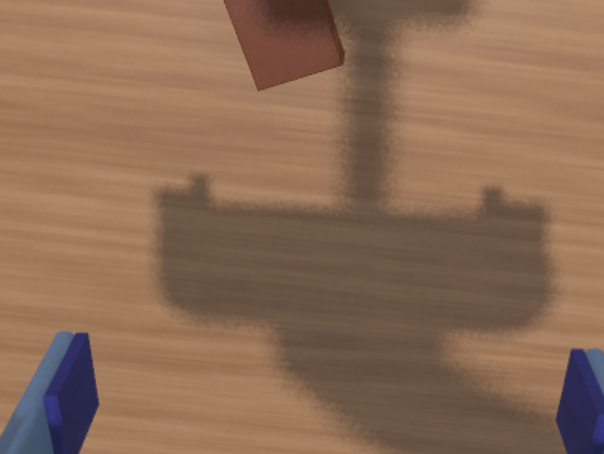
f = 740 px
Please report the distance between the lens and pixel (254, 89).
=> roughly 9.7 inches
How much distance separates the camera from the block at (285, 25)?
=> roughly 8.6 inches
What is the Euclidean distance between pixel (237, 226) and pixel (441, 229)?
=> roughly 2.9 inches
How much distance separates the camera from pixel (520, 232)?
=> roughly 10.4 inches
